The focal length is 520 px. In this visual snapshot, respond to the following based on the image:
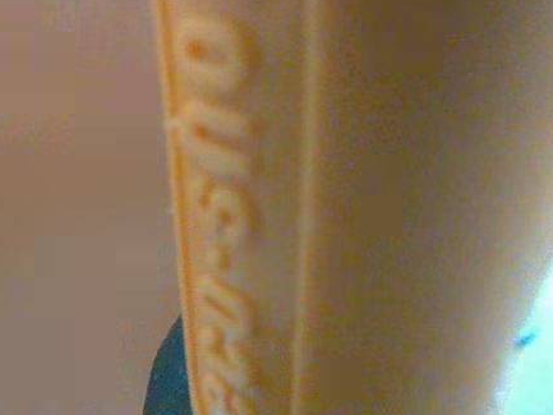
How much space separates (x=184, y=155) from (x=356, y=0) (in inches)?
0.95

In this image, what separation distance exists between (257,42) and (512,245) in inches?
1.21

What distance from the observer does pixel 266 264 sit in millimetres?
54

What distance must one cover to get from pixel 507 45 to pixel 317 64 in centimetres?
1.5

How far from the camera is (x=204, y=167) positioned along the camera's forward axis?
0.054m

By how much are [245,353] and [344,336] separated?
0.012 metres

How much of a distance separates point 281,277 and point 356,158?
15 millimetres

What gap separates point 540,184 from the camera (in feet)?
0.161

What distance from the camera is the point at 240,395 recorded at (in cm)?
6.2

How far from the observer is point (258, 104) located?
0.159ft

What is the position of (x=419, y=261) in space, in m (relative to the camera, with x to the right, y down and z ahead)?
(0.013, 0.005, 0.050)

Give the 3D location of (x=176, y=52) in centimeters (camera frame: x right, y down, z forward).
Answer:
(-1.0, -1.6, 5.2)

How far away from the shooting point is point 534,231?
0.170 ft

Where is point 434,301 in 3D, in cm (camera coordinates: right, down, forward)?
(1.5, 0.9, 5.1)

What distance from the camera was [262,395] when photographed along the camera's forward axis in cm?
6.0

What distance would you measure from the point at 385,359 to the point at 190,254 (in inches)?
0.96

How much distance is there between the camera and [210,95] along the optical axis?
0.051 metres

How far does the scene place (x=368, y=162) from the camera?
4.7 centimetres
